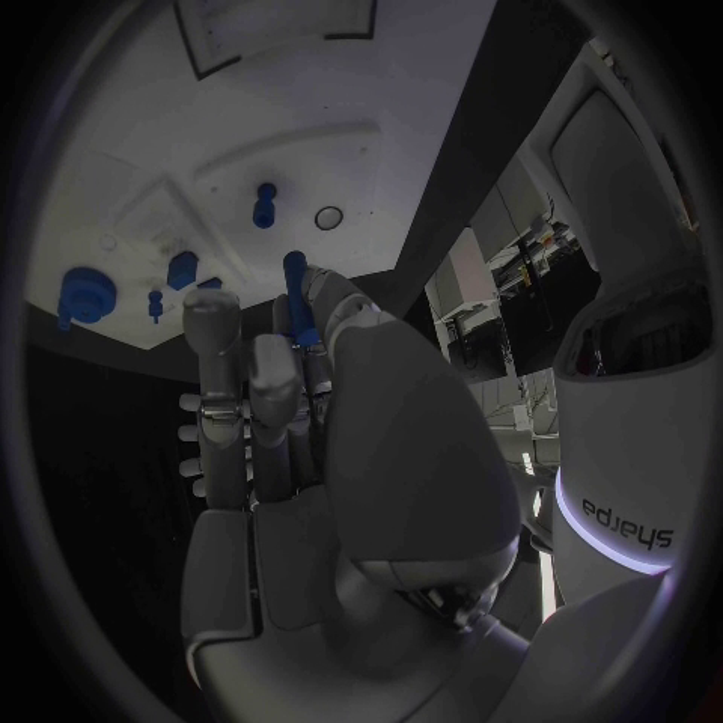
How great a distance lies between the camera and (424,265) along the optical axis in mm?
274

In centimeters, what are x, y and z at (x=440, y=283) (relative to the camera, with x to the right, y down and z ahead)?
(65.1, -47.9, 145.9)

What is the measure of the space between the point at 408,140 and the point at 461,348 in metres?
1.62

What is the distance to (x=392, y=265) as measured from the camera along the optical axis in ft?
0.82

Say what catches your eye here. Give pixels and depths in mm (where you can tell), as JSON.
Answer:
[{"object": "short blue peg", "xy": [265, 201], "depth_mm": 97}, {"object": "small ring", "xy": [329, 219]}, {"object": "small blue peg", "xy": [297, 288]}]

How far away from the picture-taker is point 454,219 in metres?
0.19

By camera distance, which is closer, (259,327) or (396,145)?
(396,145)

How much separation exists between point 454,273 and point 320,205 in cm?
145.4

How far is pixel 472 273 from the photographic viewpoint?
1.35 metres

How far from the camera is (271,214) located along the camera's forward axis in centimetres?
10.0

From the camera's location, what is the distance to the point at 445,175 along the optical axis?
0.13 metres

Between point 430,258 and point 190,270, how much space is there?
0.27 metres

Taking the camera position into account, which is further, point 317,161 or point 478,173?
point 478,173

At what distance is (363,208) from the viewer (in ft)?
0.47

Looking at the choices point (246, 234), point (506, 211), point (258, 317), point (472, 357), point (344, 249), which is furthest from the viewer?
point (472, 357)

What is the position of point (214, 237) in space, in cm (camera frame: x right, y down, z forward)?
(-10.5, -7.3, 11.7)

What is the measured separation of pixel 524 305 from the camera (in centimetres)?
84.1

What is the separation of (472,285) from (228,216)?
159.9cm
